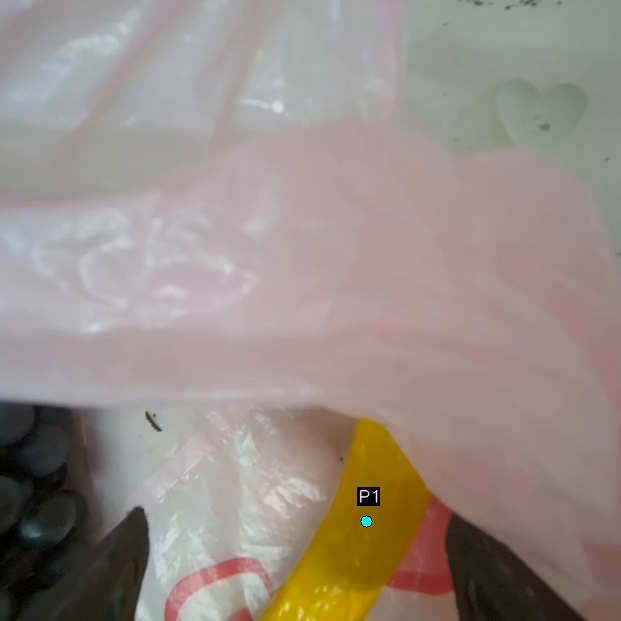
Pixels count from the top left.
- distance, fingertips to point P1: 3 centimeters
